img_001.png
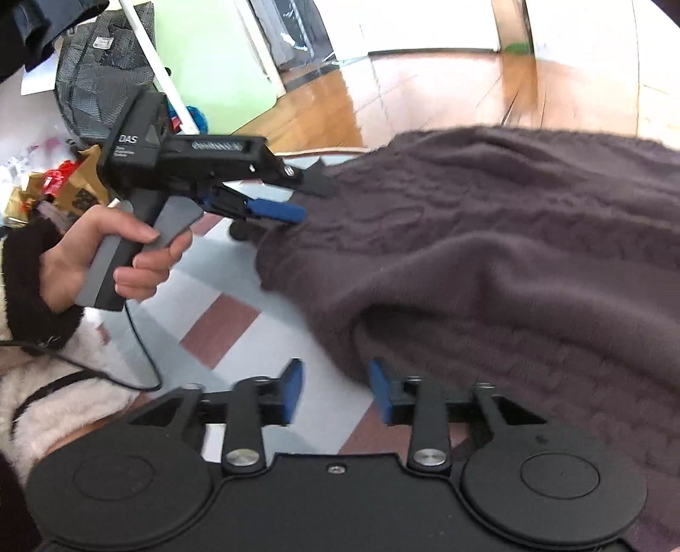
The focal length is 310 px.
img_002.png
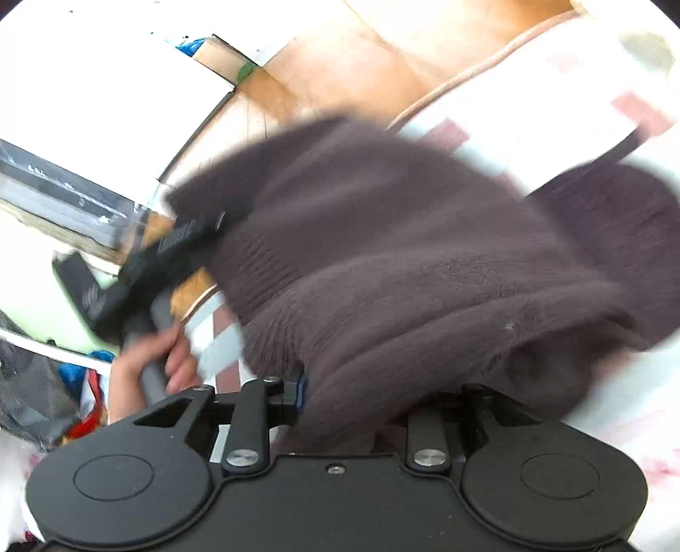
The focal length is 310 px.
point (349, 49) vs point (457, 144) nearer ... point (457, 144)
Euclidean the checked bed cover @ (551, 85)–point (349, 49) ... 60.2 cm
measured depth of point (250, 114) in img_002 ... 95.4 cm
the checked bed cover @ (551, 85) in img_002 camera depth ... 27.3 cm
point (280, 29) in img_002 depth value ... 93.0 cm
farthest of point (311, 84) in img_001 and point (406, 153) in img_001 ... point (311, 84) in img_001
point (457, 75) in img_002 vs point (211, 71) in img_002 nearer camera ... point (457, 75) in img_002
